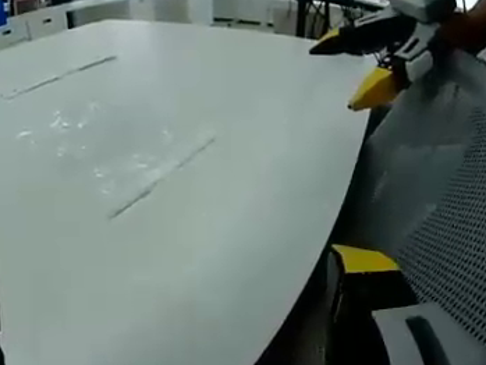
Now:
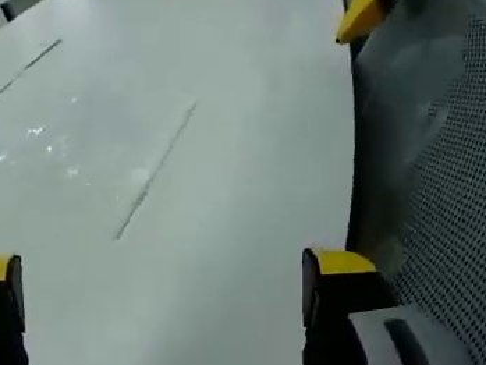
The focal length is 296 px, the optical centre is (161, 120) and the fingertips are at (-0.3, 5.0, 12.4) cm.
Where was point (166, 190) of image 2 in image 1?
[167, 197]
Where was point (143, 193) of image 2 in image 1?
[145, 193]
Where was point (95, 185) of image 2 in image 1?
[102, 179]
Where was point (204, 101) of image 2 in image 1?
[224, 137]
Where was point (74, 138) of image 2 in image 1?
[97, 137]
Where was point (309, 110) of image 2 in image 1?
[310, 168]
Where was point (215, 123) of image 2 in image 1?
[224, 158]
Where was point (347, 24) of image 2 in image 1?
[360, 94]
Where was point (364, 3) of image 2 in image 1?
[378, 78]
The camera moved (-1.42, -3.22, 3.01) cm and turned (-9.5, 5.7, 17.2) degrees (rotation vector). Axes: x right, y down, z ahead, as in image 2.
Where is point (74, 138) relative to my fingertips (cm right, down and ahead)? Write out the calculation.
Match in image 1: (97, 137)
Lens distortion: small
Corrected for the turn = (97, 137) rotated by (9.5, -5.7, -17.2) degrees = (67, 111)
Shift in y = 111 − 138 = -27 px
Pixels from centre = 111 − 120 = -9 px
Depth = (focal length × move down − pixels from centre × move ahead) / shift = (296 × (-3.22) − (-9) × 3.01) / (-27) = (-953.12 − (-27.09)) / (-27) = -926.03 / (-27) = 34.3 cm
Right of the camera ≈ -10.3 cm
Down from the camera ≈ 2.2 cm
Offset = (right, down, depth) − fingertips = (-10.3, 2.2, 34.3) − (-0.3, 5.0, 12.4) = (-10.0, -2.8, 21.9) cm
Is that point where the fingertips would close? no
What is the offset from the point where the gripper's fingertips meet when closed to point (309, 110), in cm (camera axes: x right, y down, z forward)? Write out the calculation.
Match in image 1: (310, 168)
Lens distortion: too large to triangulate
Depth ≈ 26.9 cm
Right of the camera ≈ 14.9 cm
Down from the camera ≈ -0.9 cm
Offset = (right, down, depth) − fingertips = (14.9, -0.9, 26.9) − (-0.3, 5.0, 12.4) = (15.2, -5.9, 14.5) cm
Is that point where the fingertips would close? no
